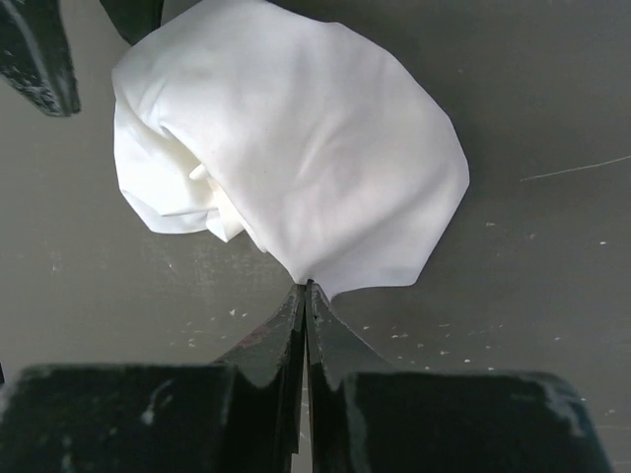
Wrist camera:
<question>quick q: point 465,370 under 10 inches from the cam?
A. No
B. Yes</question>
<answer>B.</answer>
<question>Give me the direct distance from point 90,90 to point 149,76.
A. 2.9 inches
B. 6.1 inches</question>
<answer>A.</answer>
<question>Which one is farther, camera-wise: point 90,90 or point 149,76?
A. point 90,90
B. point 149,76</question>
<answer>A.</answer>
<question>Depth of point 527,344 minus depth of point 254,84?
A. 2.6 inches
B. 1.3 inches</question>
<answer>A.</answer>
